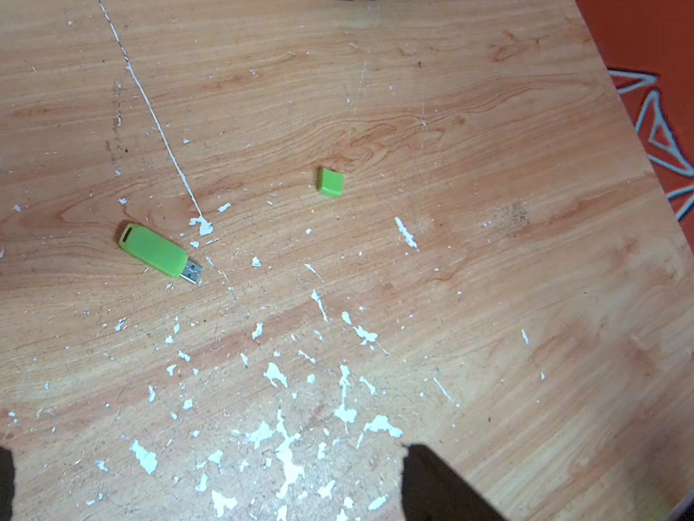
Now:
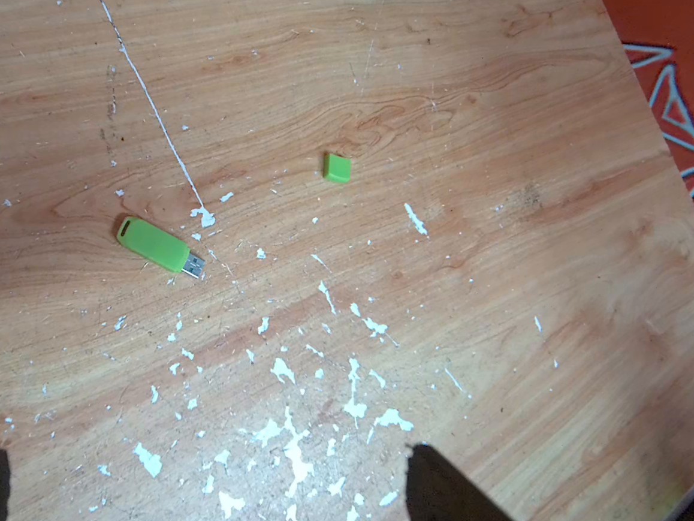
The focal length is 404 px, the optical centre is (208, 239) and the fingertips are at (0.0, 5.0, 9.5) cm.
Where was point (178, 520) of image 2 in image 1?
[171, 517]
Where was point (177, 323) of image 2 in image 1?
[174, 326]
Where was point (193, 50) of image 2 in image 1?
[195, 69]
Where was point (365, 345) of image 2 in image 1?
[355, 352]
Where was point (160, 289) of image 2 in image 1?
[159, 293]
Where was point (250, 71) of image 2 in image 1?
[248, 89]
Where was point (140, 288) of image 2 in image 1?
[140, 291]
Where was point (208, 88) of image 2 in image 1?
[209, 104]
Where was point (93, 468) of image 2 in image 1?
[91, 463]
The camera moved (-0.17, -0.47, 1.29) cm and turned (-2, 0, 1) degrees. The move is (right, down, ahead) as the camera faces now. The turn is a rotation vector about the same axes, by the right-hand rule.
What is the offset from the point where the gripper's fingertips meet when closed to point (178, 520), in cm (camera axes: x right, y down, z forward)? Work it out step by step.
Match in image 1: (171, 517)
Lens distortion: small
Corrected for the turn = (171, 517) rotated by (2, 0, -1) degrees = (176, 497)
Shift in y = 497 - 520 = -23 px
Pixels from centre = 497 - 239 = 258 px
Depth = (focal length * move down - pixels from centre * move ahead) / shift = (404 * (-0.47) - 258 * 1.29) / (-23) = (-189.88 - 332.82) / (-23) = -522.7 / (-23) = 22.7 cm
Right of the camera ~ -1.7 cm
Down from the camera ~ 14.9 cm
Offset = (right, down, depth) - fingertips = (-1.7, 14.9, 22.7) - (0.0, 5.0, 9.5) = (-1.7, 9.9, 13.2) cm
Would the fingertips close on that exact spot? no
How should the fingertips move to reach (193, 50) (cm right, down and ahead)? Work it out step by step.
Match in image 1: (195, 69)
Lens distortion: small
Corrected for the turn = (195, 69) rotated by (2, 0, -1) degrees = (192, 52)
Shift in y = 52 - 50 = 2 px, too small to triangulate
Depth ~ 28.6 cm
Right of the camera ~ -1.0 cm
Down from the camera ~ -12.5 cm
Offset = (right, down, depth) - fingertips = (-1.0, -12.5, 28.6) - (0.0, 5.0, 9.5) = (-1.0, -17.5, 19.1) cm
Would the fingertips close on that exact spot? no
